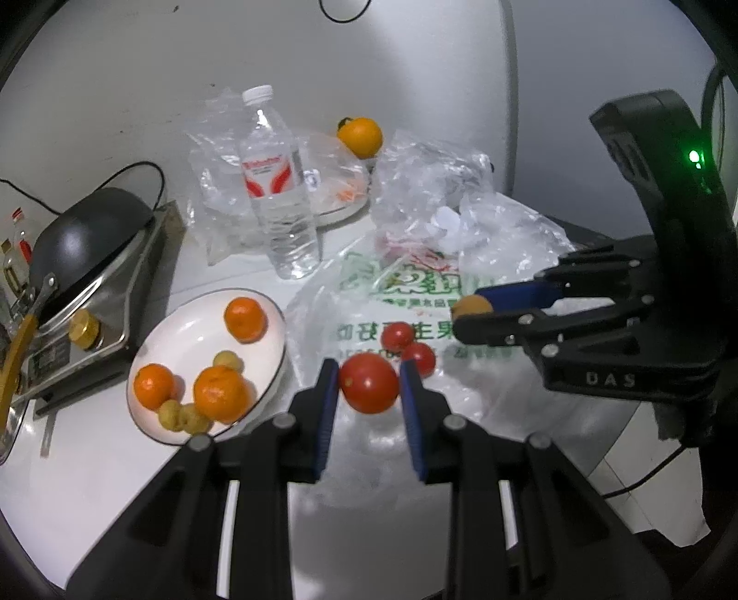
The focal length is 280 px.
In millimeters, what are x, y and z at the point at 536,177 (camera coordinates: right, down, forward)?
(399, -283, 537)

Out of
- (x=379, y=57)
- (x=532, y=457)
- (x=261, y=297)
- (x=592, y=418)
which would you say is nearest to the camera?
(x=532, y=457)

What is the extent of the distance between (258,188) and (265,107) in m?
0.089

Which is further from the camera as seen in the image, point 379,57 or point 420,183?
point 379,57

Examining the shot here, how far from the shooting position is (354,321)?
27.0 cm

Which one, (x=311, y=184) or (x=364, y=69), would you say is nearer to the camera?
(x=311, y=184)

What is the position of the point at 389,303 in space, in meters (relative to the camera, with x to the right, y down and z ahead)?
(0.023, 0.005, 0.286)

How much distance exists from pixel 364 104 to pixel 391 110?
7.3cm

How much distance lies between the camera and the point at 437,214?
300 millimetres

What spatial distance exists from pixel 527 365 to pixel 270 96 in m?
0.351

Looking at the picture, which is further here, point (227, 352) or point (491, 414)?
point (227, 352)

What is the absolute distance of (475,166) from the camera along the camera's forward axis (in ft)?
0.914

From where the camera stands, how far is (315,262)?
343 mm

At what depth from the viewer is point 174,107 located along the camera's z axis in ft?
1.248

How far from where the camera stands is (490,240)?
310mm

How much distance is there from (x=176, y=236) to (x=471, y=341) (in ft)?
2.052

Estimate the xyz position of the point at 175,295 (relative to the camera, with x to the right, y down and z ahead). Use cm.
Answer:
(-27.7, -0.3, 34.2)

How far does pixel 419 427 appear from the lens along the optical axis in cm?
7.9

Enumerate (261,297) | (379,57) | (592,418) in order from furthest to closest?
(379,57) > (261,297) > (592,418)

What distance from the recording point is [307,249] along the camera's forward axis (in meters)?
0.326

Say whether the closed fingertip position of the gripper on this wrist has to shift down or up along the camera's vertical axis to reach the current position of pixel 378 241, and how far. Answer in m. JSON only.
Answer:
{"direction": "up", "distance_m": 0.096}

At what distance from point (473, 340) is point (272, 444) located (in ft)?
0.385

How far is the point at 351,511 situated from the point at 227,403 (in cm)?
11.1

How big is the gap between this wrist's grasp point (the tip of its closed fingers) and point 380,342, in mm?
103

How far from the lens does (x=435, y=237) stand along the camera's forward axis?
28.1cm

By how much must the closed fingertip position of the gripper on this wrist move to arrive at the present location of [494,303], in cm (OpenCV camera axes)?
(8.0, -3.1, 3.4)

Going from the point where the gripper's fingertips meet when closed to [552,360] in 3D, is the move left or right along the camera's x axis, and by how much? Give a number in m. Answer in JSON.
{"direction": "right", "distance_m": 0.068}
